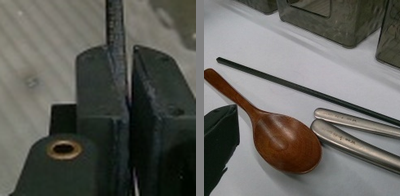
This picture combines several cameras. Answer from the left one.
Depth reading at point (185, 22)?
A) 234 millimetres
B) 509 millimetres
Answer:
A) 234 millimetres
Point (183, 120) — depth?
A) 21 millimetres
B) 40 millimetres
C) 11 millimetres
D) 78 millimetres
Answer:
D) 78 millimetres
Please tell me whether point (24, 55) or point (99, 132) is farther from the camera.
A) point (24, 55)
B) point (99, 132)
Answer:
A) point (24, 55)
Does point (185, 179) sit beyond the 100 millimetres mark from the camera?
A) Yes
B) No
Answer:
B) No
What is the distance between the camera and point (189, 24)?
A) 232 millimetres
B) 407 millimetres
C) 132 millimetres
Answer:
A) 232 millimetres
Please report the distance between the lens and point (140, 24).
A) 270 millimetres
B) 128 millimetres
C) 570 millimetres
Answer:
A) 270 millimetres
